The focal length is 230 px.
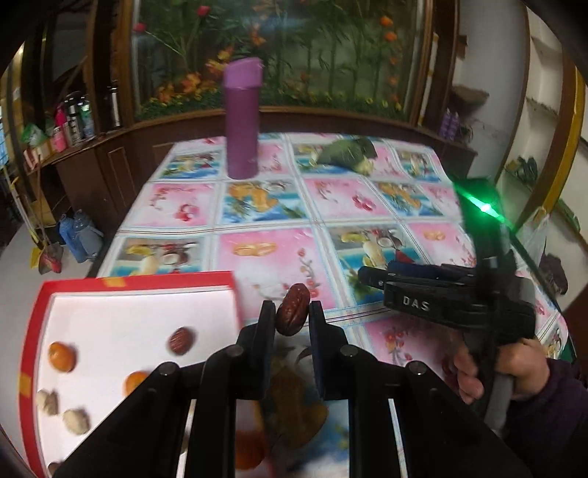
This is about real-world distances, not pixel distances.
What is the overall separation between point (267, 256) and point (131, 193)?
142.3 centimetres

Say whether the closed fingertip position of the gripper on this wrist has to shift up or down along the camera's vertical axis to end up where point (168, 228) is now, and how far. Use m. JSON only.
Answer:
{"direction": "up", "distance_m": 0.064}

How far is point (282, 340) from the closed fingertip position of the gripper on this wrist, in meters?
0.086

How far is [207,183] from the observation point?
395 millimetres

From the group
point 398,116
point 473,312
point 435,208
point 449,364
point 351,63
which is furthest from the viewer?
point 398,116

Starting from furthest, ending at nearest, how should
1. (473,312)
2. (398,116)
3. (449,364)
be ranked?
1. (398,116)
2. (449,364)
3. (473,312)

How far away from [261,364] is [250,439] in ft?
0.344

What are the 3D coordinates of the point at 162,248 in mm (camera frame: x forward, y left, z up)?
(268, 172, 0)

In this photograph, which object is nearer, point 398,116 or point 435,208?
point 435,208

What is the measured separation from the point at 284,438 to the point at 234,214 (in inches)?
11.53

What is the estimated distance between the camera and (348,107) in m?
1.165

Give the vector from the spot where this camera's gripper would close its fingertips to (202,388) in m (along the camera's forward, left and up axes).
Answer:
(-0.075, 0.027, -0.008)

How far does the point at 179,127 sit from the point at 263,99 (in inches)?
19.91

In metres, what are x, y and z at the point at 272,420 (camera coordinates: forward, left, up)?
(0.144, 0.016, -0.139)

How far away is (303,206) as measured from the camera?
0.357 metres

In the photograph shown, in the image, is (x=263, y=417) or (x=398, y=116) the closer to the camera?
(x=263, y=417)

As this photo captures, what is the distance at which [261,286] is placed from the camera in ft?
0.798

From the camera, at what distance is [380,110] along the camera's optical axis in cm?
118.3

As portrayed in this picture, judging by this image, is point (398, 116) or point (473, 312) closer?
point (473, 312)

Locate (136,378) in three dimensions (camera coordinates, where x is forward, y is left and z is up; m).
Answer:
(0.119, 0.117, -0.098)

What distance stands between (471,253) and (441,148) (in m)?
1.320

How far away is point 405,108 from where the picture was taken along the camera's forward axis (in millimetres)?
1168

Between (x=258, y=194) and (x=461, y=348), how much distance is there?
356 millimetres

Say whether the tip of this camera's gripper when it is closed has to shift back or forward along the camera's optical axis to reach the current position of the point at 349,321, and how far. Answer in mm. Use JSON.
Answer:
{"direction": "forward", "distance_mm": 88}

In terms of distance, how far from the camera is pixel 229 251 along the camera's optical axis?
27.5 centimetres

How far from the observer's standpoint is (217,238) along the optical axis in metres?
0.291

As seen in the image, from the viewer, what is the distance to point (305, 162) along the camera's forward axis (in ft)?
1.590
